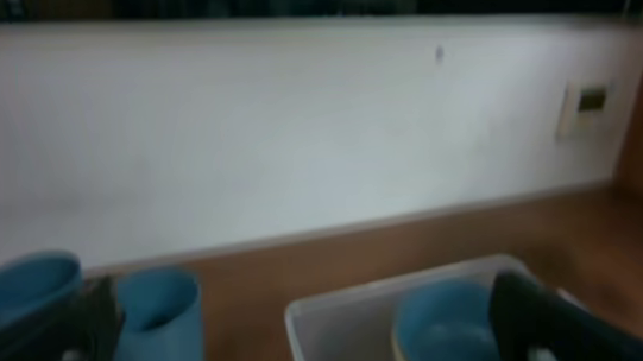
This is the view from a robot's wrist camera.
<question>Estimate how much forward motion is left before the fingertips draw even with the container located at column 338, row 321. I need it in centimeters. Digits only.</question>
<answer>24.3</answer>
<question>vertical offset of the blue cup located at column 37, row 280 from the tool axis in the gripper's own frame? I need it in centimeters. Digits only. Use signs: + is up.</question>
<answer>-21.3</answer>
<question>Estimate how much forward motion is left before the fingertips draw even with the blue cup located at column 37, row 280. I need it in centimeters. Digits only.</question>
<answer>22.2</answer>
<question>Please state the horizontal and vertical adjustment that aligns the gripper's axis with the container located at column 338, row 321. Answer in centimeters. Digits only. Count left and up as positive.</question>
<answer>-3.3, -29.3</answer>
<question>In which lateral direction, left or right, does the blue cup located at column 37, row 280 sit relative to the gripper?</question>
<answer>left</answer>
